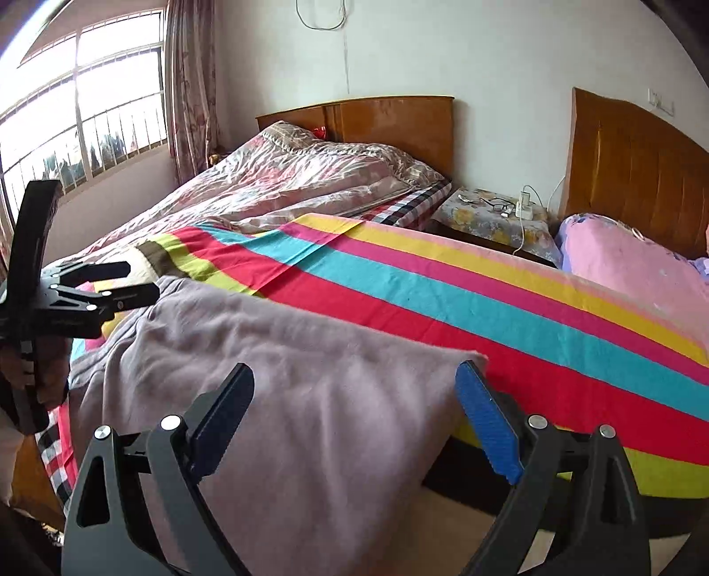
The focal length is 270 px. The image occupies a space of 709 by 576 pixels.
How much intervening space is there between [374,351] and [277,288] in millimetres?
193

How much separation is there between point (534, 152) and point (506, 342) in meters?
1.293

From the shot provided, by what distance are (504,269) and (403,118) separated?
4.281ft

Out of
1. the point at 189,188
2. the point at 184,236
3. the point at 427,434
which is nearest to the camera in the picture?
the point at 427,434

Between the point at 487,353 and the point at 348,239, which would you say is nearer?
the point at 487,353

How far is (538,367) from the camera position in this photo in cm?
21.5

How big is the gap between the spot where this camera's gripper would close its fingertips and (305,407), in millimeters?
61

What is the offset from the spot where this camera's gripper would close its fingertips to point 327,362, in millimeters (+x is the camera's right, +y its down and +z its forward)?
(-23, 14, 64)

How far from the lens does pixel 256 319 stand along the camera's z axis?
226mm

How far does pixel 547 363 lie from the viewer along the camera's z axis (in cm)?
21.5

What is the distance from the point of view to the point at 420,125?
4.077ft

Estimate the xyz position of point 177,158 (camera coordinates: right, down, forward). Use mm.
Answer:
(-1420, -1062, 1617)

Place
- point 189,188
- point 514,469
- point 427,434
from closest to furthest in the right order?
point 514,469 → point 427,434 → point 189,188

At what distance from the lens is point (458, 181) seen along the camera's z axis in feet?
4.433

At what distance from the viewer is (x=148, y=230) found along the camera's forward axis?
102.5 centimetres

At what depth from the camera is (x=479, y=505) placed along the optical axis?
0.133 m

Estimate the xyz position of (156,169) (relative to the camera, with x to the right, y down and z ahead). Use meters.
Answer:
(-1.615, -0.989, 1.577)

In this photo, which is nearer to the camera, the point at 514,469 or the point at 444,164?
the point at 514,469

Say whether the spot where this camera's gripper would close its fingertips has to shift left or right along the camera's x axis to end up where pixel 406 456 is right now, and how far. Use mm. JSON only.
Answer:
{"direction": "right", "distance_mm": 27}

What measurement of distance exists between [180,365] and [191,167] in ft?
7.272

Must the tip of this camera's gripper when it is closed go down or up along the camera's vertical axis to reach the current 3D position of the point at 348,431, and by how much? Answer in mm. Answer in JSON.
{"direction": "down", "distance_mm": 47}

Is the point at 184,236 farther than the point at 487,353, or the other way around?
the point at 184,236

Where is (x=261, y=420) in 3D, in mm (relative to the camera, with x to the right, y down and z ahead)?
(-62, 82, 155)

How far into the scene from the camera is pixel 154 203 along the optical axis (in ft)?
5.402

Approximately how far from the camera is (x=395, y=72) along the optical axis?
3.741 ft

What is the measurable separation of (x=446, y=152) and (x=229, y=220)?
3.682ft

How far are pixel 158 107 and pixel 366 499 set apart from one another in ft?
8.754
